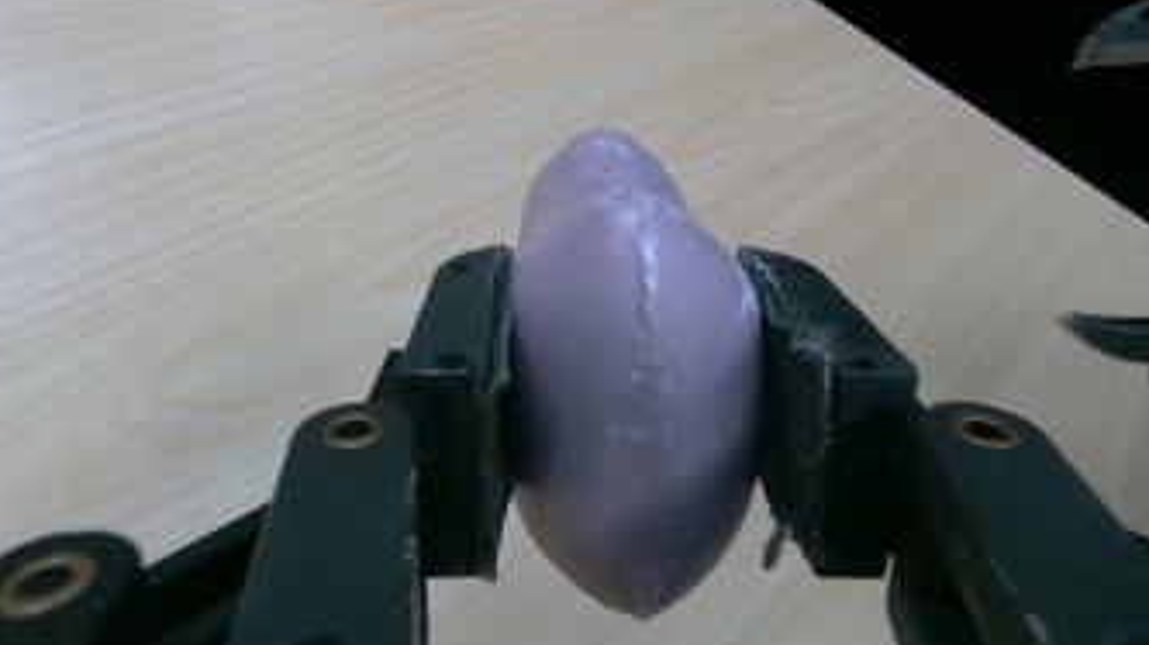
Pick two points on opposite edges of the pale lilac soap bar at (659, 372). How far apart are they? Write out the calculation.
Real size: about 2.8 cm
Edges: (517, 369), (762, 375)
Apparent size = sqrt((762 - 517)^2 + (375 - 369)^2) = 245 px
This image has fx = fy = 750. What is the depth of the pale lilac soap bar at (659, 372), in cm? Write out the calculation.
Depth = focal length * real size / apparent size = 750 * 2.8 / 245 = 8.6 cm
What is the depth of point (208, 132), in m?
0.284
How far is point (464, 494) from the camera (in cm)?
7.5
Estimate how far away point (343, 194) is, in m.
0.280
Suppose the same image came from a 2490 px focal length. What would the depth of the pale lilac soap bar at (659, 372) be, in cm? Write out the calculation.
Depth = focal length * real size / apparent size = 2490 * 2.8 / 245 = 28.5 cm
